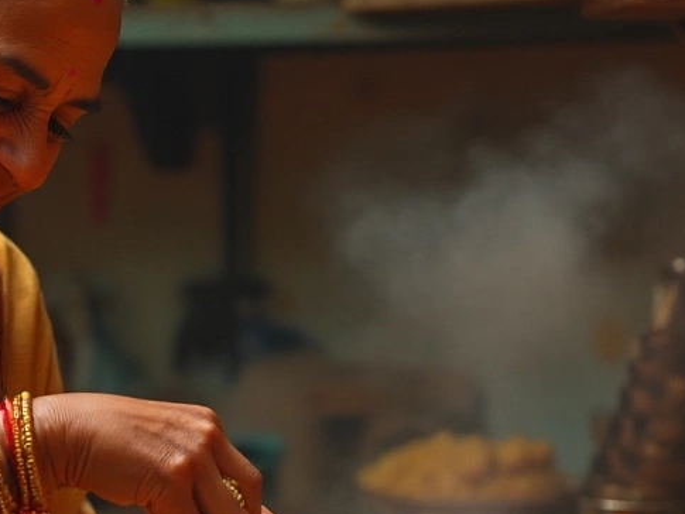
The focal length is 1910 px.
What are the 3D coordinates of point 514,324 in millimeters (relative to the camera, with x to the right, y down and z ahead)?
(438, 172, 4917)

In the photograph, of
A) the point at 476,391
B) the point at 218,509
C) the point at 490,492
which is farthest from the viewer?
the point at 476,391

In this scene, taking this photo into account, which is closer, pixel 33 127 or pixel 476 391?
pixel 33 127

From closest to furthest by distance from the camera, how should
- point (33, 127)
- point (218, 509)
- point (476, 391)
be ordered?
point (218, 509), point (33, 127), point (476, 391)

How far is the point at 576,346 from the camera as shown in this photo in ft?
16.1

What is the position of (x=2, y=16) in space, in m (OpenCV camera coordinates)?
(-0.39, -0.27, 2.15)

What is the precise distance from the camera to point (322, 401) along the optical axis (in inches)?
192

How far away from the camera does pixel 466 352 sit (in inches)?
196

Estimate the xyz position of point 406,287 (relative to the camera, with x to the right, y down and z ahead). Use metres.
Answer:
(0.17, 0.08, 5.03)

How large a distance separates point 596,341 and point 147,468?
3.19 metres

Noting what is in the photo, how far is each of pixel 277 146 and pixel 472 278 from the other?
0.66m

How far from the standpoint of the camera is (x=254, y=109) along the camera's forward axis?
5177 mm

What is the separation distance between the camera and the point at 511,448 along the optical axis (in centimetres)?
428

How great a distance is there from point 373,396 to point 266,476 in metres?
0.37

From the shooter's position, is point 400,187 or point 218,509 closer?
point 218,509

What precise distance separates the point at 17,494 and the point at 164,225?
3.51 m

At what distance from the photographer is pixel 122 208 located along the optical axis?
530 cm

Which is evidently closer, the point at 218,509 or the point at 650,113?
the point at 218,509

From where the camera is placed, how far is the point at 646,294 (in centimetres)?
485

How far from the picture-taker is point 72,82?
7.27ft

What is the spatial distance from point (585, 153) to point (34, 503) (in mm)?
3210

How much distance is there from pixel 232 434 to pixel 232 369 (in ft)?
0.91

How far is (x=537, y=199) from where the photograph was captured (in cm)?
488
